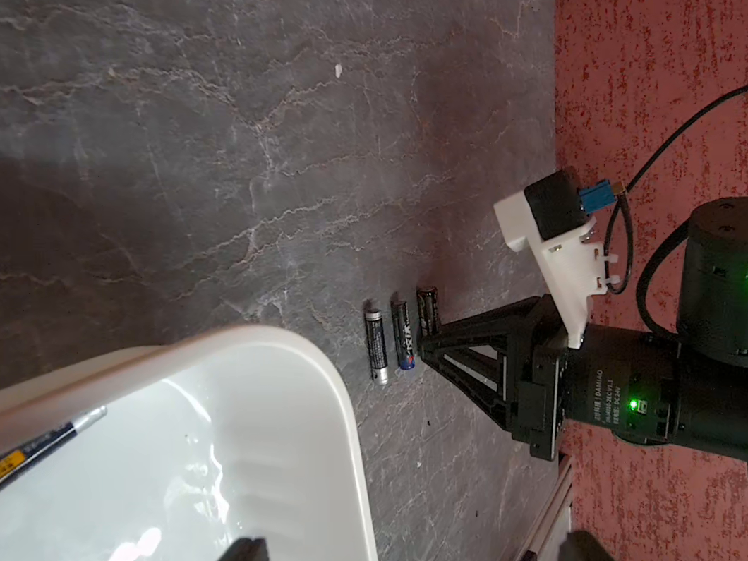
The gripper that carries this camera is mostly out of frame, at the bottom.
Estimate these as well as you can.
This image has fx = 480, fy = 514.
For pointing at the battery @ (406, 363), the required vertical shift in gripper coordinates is down.
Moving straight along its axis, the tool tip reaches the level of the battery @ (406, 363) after 0.20m.
